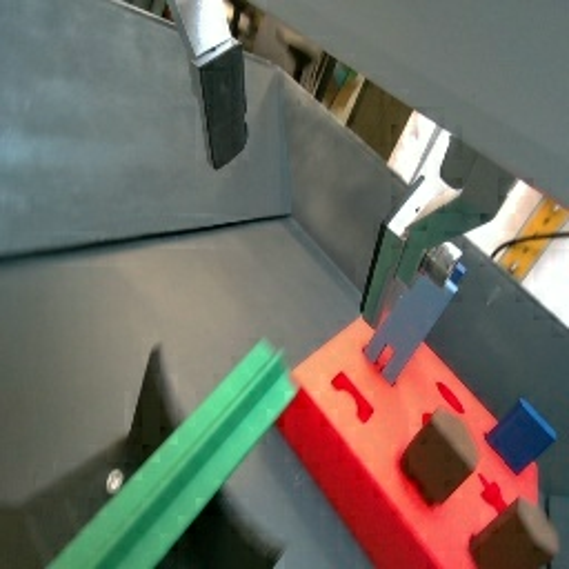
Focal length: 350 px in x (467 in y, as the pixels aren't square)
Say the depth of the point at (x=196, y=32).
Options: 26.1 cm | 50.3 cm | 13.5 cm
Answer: 13.5 cm
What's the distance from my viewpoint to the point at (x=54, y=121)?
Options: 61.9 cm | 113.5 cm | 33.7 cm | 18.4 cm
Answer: 33.7 cm
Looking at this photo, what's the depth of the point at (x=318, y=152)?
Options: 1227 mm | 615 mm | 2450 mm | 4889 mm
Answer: 615 mm
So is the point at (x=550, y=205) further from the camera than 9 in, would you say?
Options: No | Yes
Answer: Yes
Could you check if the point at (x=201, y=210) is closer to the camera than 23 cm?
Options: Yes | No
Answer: No
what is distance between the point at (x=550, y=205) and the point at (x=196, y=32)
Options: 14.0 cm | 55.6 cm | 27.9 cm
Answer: 55.6 cm
